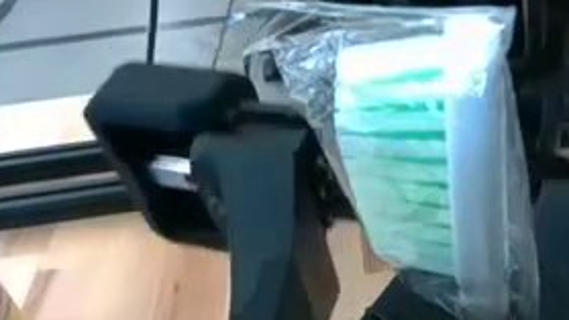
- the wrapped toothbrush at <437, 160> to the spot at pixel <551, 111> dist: 8 cm
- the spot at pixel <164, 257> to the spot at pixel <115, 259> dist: 4 cm
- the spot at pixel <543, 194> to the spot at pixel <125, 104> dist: 11 cm
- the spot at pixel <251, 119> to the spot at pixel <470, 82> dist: 12 cm
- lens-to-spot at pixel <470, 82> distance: 8 cm
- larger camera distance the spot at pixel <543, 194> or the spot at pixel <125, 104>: the spot at pixel <125, 104>
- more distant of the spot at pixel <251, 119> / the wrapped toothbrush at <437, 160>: the spot at pixel <251, 119>
